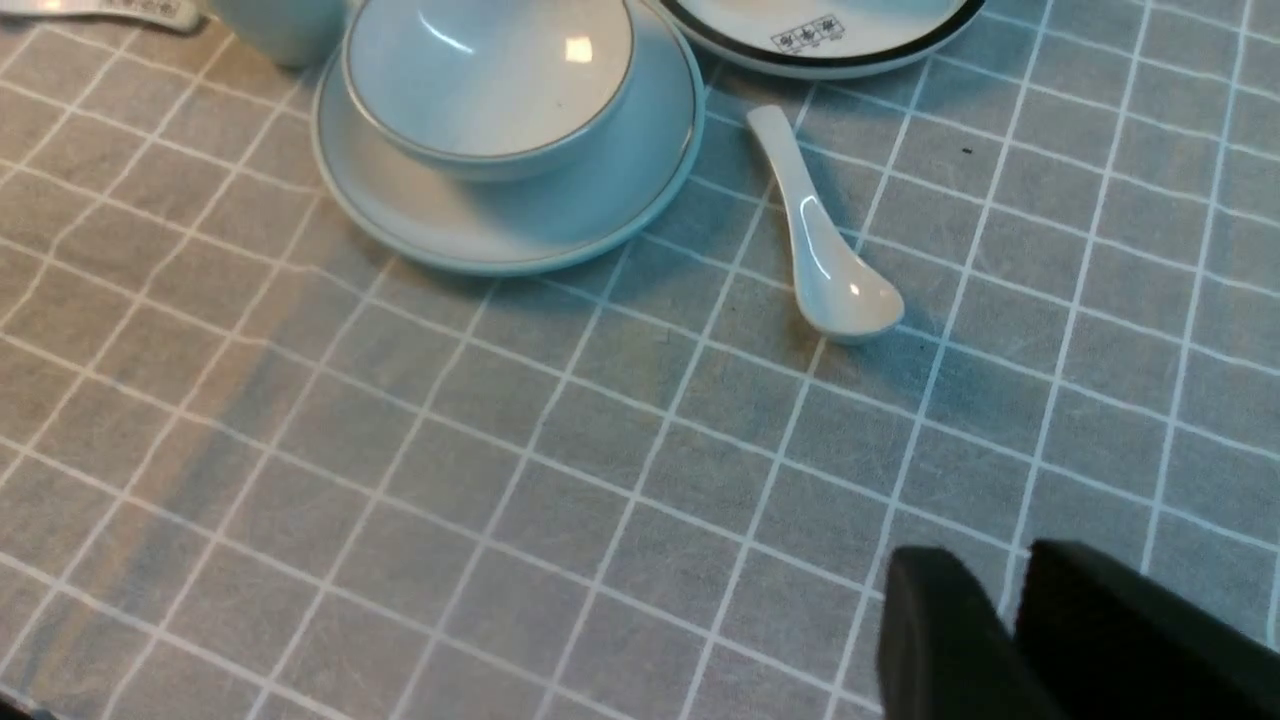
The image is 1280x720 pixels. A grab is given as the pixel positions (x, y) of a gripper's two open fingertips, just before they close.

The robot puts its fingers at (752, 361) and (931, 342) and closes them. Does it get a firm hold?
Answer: No

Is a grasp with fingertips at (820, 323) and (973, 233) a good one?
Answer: No

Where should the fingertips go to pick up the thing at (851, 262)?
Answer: [[761, 241], [852, 221]]

